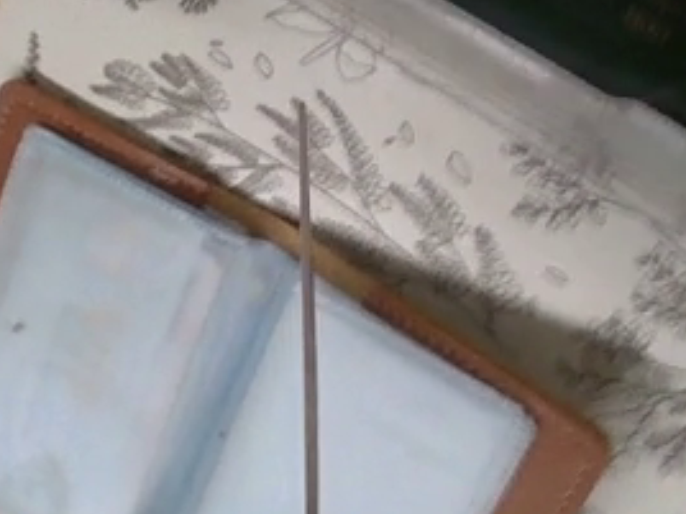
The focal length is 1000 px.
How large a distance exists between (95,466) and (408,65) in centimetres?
11.9

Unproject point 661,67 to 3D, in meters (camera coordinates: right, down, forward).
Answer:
(0.053, -0.032, 0.167)

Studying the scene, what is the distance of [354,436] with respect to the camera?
0.210 metres

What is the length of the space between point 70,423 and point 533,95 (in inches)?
5.25

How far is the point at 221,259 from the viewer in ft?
0.708

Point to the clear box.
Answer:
(495, 93)

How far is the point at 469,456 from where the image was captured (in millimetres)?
199

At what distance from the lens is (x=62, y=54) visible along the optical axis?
229 mm

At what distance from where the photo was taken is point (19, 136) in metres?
0.232

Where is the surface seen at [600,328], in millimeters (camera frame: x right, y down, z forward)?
(52, 15, 207)

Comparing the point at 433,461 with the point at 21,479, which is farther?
the point at 21,479

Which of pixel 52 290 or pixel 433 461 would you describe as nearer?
pixel 433 461

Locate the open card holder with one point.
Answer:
[60,323]

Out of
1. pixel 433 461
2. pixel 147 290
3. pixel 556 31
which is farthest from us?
pixel 147 290

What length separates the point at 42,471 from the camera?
0.240 metres

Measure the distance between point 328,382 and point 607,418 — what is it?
0.190 feet

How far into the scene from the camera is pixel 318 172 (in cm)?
21.7

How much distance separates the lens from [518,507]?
0.198m
